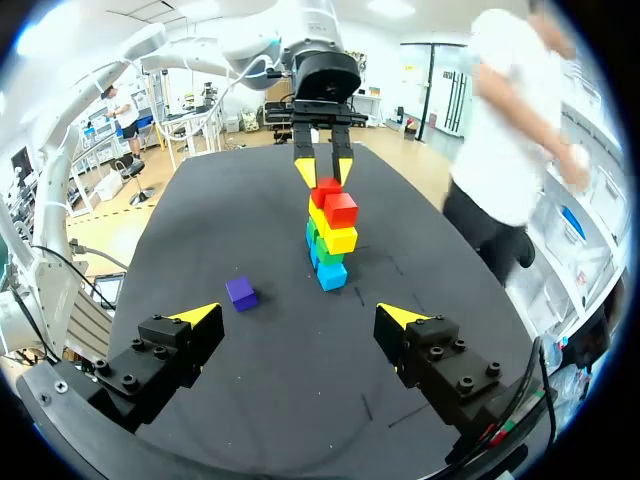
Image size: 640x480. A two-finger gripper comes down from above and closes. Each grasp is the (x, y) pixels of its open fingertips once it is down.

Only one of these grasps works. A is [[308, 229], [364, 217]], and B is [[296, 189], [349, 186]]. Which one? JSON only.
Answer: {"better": "A", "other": "slips"}

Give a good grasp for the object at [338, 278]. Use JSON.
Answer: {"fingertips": [[303, 201], [360, 225]]}

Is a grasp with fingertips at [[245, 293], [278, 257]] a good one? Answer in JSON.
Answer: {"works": false, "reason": "finger_hits_object"}

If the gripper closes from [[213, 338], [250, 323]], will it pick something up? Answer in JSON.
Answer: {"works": false, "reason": "misses"}

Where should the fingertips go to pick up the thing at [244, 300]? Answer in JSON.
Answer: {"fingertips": [[225, 304], [260, 290]]}

